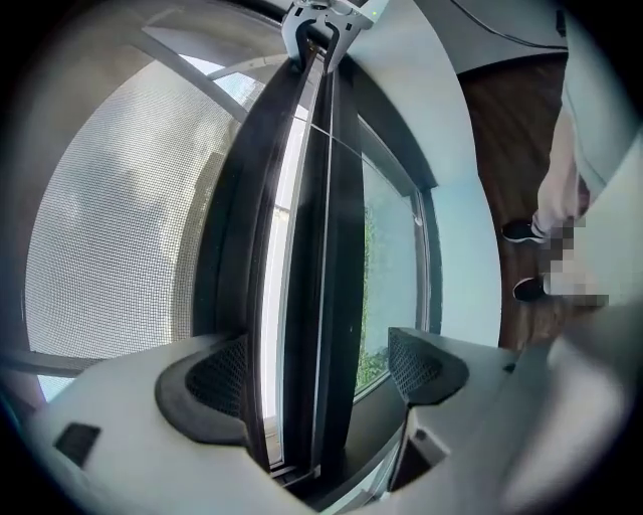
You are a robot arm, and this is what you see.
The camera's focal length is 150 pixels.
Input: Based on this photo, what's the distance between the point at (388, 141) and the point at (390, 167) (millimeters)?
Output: The distance of the point at (388, 141) from the point at (390, 167) is about 121 mm.
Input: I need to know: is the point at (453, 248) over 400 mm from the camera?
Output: yes
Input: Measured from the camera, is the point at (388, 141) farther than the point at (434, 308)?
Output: no
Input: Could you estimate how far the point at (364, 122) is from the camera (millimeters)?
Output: The point at (364, 122) appears at a camera distance of 442 mm.
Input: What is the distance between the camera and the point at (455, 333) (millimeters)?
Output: The distance between the lens and the point at (455, 333) is 577 mm.
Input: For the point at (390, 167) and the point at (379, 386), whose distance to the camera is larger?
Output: Of the point at (390, 167) and the point at (379, 386), the more distant from the viewpoint is the point at (390, 167).
